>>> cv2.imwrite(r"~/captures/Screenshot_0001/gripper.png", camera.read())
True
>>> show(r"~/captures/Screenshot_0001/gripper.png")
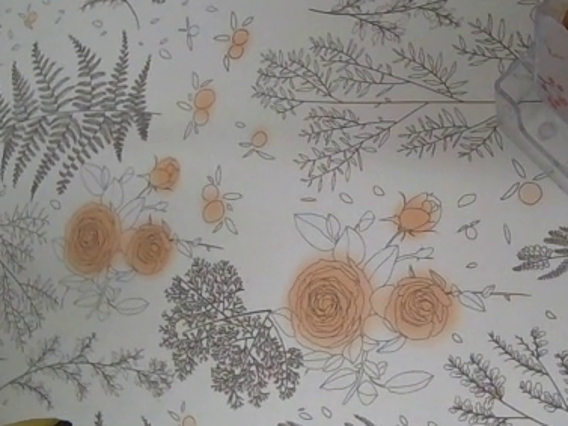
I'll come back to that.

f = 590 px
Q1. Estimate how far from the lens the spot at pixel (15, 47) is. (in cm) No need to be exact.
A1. 40 cm

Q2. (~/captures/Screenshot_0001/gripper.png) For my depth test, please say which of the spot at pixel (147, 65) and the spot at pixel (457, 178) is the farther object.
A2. the spot at pixel (147, 65)

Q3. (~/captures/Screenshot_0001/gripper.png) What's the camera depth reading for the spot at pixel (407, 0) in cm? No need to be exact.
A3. 27 cm

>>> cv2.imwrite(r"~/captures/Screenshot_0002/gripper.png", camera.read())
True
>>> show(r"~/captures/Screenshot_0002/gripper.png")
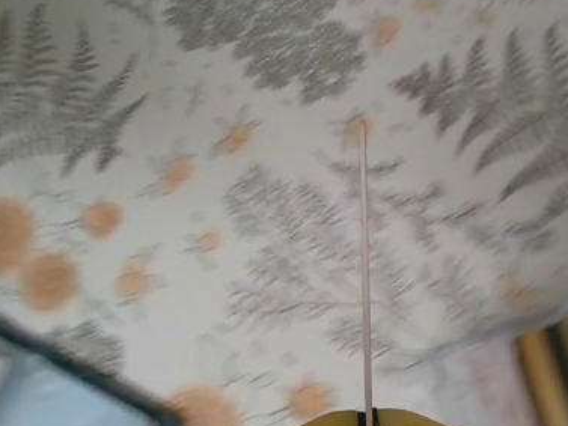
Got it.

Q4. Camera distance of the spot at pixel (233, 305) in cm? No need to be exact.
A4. 28 cm

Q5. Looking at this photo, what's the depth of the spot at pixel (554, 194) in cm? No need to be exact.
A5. 26 cm

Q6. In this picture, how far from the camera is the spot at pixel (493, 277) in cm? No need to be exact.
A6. 26 cm

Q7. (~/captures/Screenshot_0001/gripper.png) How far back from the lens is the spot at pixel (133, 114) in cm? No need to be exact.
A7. 34 cm

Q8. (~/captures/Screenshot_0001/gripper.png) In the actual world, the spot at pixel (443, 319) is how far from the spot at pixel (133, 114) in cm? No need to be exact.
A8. 20 cm

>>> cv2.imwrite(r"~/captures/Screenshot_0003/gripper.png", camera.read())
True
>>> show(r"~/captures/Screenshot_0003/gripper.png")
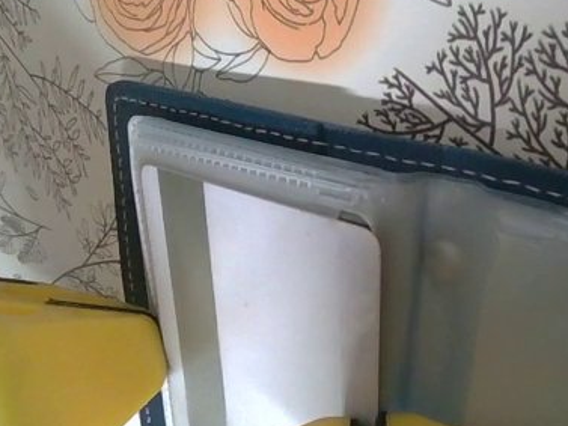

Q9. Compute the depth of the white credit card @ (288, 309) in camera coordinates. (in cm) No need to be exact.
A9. 10 cm

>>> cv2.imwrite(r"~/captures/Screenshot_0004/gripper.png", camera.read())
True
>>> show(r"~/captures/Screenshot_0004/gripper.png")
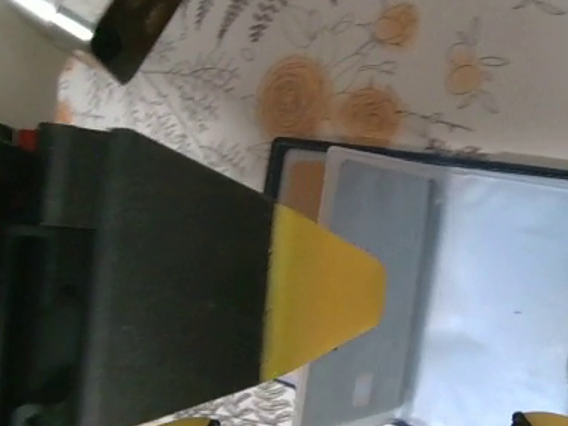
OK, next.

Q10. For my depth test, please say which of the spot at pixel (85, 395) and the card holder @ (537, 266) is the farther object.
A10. the card holder @ (537, 266)

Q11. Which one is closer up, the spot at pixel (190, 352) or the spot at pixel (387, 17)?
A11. the spot at pixel (190, 352)

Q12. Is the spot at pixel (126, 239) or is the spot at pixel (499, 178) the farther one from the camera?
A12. the spot at pixel (499, 178)

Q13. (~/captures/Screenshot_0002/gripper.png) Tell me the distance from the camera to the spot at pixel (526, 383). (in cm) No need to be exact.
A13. 24 cm

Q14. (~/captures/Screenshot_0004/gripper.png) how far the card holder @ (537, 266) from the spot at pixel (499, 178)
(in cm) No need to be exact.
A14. 3 cm

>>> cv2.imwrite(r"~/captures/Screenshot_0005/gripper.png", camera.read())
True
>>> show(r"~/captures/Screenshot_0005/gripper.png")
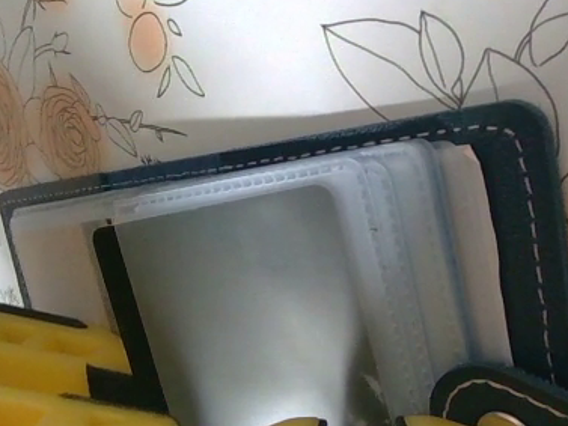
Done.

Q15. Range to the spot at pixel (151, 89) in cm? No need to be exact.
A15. 12 cm

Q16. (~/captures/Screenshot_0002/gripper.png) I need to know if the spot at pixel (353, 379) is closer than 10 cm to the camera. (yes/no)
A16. no

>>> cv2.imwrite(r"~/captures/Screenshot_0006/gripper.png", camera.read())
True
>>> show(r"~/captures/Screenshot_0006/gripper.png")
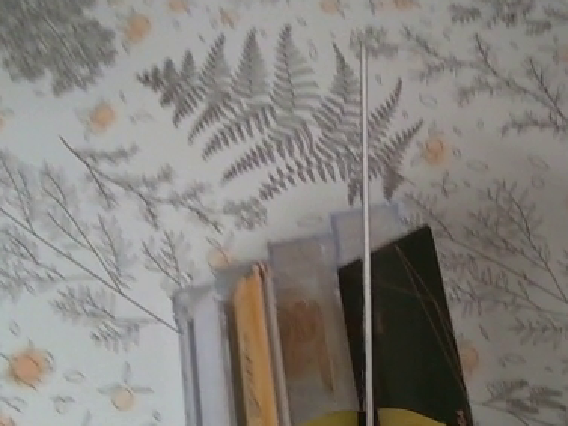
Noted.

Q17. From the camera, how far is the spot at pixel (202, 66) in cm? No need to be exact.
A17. 34 cm

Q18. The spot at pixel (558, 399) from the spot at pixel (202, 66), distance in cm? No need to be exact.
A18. 25 cm

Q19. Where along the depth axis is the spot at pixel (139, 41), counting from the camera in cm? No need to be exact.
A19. 35 cm

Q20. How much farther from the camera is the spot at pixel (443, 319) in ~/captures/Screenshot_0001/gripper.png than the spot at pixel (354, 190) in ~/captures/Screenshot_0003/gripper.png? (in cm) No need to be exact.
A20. 15 cm

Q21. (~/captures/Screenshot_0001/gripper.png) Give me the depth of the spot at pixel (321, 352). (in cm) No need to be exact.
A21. 26 cm

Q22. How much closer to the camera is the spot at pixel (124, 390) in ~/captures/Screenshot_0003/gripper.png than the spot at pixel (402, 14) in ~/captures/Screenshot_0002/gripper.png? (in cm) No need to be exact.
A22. 19 cm

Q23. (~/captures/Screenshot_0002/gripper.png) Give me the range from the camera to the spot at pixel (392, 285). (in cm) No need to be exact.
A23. 27 cm

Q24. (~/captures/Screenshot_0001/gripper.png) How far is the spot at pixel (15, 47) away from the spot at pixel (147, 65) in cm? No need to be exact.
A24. 11 cm

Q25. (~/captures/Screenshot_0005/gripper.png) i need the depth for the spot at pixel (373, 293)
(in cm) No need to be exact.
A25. 8 cm

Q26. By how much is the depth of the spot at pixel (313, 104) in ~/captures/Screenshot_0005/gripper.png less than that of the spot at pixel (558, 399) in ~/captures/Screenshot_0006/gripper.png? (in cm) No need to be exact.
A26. 16 cm

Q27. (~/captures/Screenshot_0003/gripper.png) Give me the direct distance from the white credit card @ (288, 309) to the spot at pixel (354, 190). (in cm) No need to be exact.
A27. 3 cm

